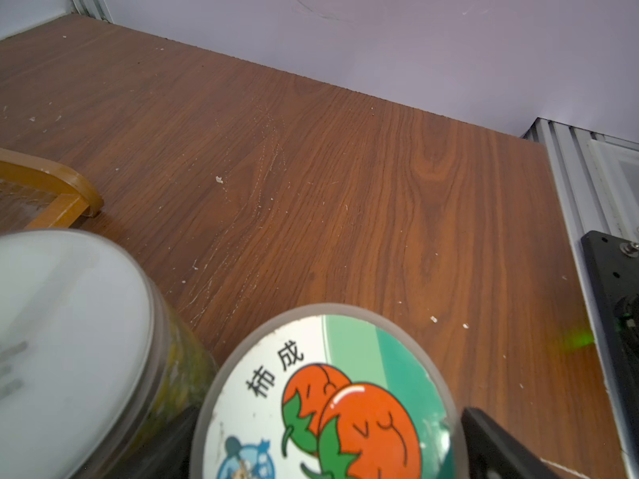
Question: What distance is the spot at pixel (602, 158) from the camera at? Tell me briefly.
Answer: Estimated at 0.334 m.

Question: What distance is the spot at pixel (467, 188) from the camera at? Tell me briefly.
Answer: Estimated at 0.285 m.

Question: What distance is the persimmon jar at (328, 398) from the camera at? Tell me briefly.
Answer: Estimated at 0.073 m.

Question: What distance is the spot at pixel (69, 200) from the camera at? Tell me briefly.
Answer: Estimated at 0.199 m.

